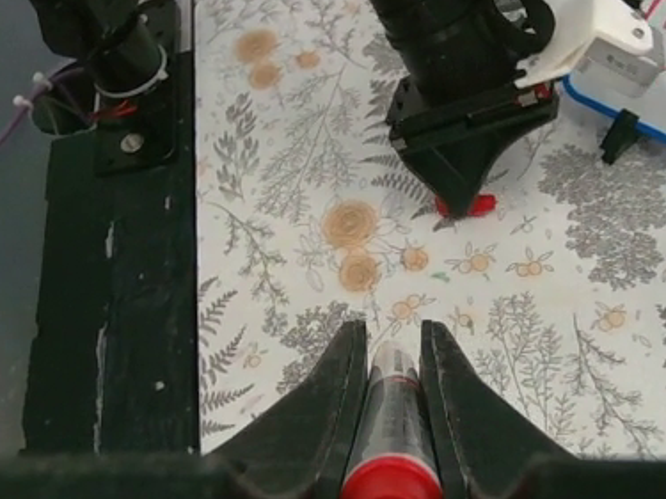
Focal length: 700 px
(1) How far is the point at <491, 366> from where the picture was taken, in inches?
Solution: 16.7 inches
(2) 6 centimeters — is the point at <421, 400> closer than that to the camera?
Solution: no
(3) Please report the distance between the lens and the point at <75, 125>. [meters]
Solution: 0.623 meters
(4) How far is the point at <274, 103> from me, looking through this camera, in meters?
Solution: 0.579 meters
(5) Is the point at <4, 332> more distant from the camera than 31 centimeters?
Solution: yes
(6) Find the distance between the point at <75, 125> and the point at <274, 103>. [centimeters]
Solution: 17.9 centimeters
